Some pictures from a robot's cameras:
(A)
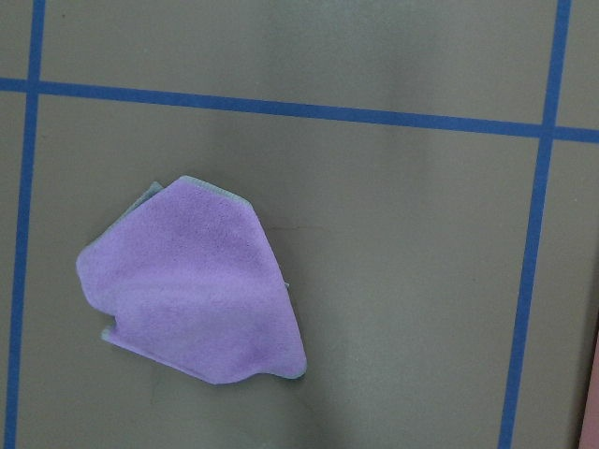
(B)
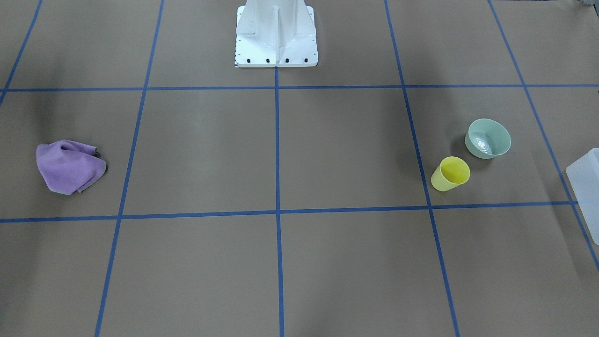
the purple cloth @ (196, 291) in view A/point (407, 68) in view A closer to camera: The purple cloth @ (196, 291) in view A
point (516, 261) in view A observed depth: 333 millimeters
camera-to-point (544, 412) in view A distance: 338 millimeters
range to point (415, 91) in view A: 331 millimeters
